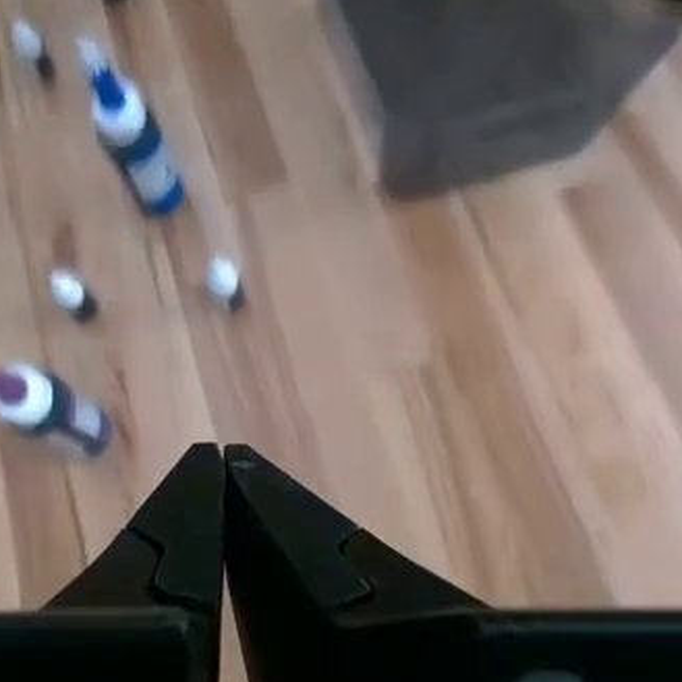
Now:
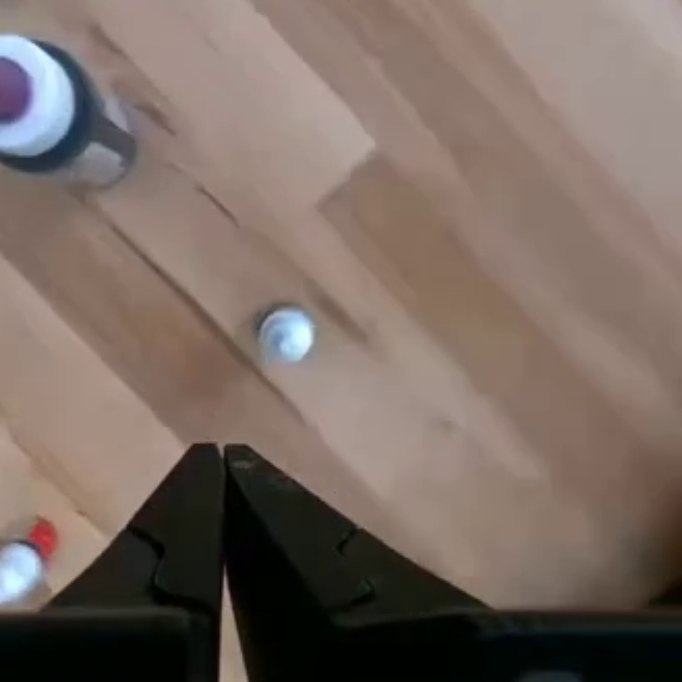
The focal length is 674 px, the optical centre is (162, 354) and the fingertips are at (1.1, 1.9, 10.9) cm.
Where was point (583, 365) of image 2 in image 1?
out of view
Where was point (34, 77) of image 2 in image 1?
[30, 390]
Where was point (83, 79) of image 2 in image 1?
[65, 400]
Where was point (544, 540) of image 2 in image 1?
out of view
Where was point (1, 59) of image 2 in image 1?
[13, 376]
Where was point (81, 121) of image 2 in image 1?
[53, 421]
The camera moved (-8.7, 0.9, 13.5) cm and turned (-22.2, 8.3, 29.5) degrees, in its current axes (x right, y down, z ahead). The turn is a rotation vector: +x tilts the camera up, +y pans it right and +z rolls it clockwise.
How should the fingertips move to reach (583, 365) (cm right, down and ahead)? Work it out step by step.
Match in image 1: out of view, so can't triangulate
Depth by eye ≈ 23.5 cm
Right of the camera = (x − centre x) × depth ÷ focal length = (583 − 162) × 23.5 ÷ 674 = 14.7 cm
Down from the camera = (y − centre y) × depth ÷ focal length = (365 − 354) × 23.5 ÷ 674 = 0.4 cm
Offset = (right, down, depth) − fingertips = (14.7, 0.4, 23.5) − (1.1, 1.9, 10.9) = (13.6, -1.5, 12.6) cm
Between the fingers? no
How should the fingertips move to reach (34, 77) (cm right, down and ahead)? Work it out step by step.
Match in image 1: (30, 390)
Lens distortion: small
With the camera's turn undone = (30, 390) rotated by (22.2, -8.3, -29.5) degrees = (-110, 222)
Disparity in y = 222 − 77 = 145 px
Pixels from centre = 222 − 354 = -132 px
Depth = (focal length × move down − pixels from centre × move ahead) ÷ disparity = (674 × 0.9 − (-132) × 13.5) ÷ 145 = (606.6 − (-1782)) ÷ 145 = 2388.6 ÷ 145 = 16.5 cm
Right of the camera = (x − centre x) × depth ÷ focal length = (34 − 162) × 16.5 ÷ 674 = -3.1 cm
Down from the camera = (y − centre y) × depth ÷ focal length = (77 − 354) × 16.5 ÷ 674 = -6.8 cm
Offset = (right, down, depth) − fingertips = (-3.1, -6.8, 16.5) − (1.1, 1.9, 10.9) = (-4.2, -8.7, 5.6) cm
Between the fingers? no
